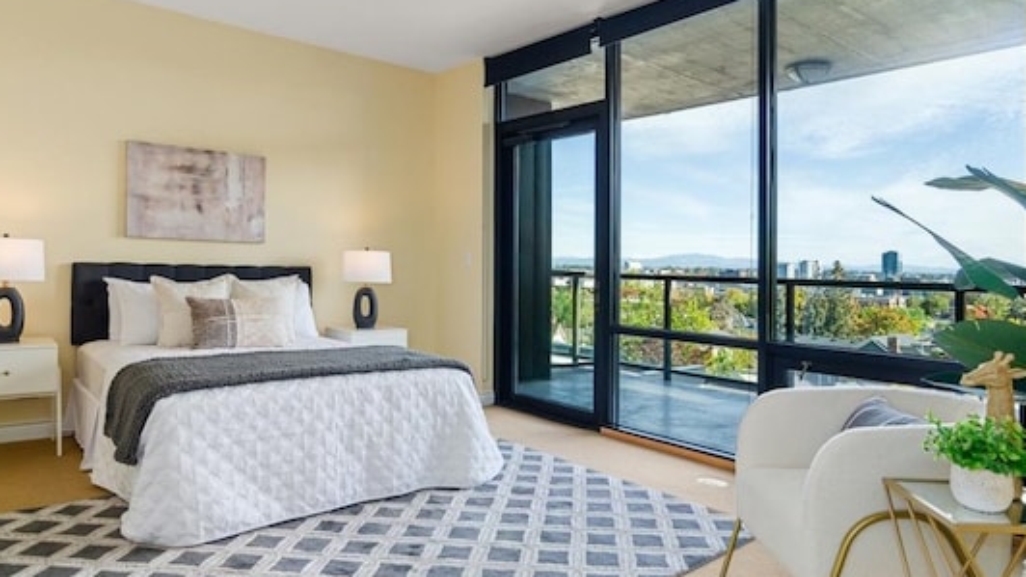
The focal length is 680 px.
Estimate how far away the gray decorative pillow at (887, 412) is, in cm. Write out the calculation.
Opposite edges: (843, 425), (923, 420)
Real span ≈ 26.0 cm
Apparent span = √((923 - 843)² + (425 - 420)²) = 80 px
Depth = focal length × real span / apparent span = 680 × 26.0 / 80 = 221.0 cm
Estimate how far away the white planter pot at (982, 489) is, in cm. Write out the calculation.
Opposite edges: (949, 485), (1015, 497)
Real span ≈ 15.6 cm
Apparent span = √((1015 - 949)² + (497 - 485)²) = 67 px
Depth = focal length × real span / apparent span = 680 × 15.6 / 67 = 158.3 cm
